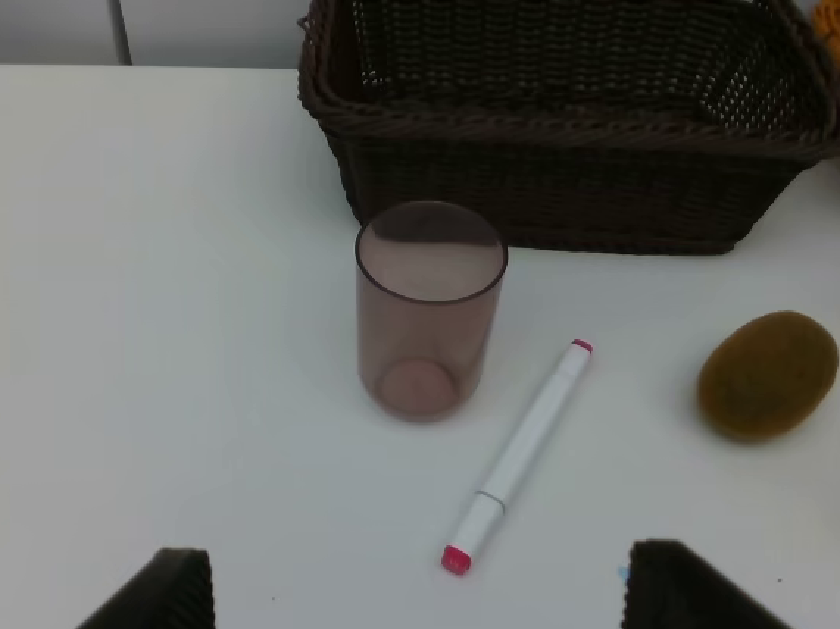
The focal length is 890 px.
Question: How much farther forward along the gripper's axis is the white marker than the fingertips? Round it.
Answer: 29 centimeters ahead.

Question: teleop check: sideways distance from claw to the dark basket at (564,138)? Round it.
Answer: 9 centimeters to the right, approximately.

Question: How far do the fingertips need to slide left or right to match up with the brown kiwi? Round it.
Answer: Roughly 19 centimeters to the right.

Question: From the wrist camera view, how far is the mauve cup from the fingertips? Round it.
Answer: Approximately 28 centimeters.

Question: What's the z-distance of the brown kiwi from the camera? Round it.
Answer: I'd say 46 centimeters.

Question: How far does the arm still need to advance before the fingertips are even with the dark basket? Round it.
Answer: Estimated 38 centimeters.

Question: Is the white marker to your left, gripper-wise?
Answer: No

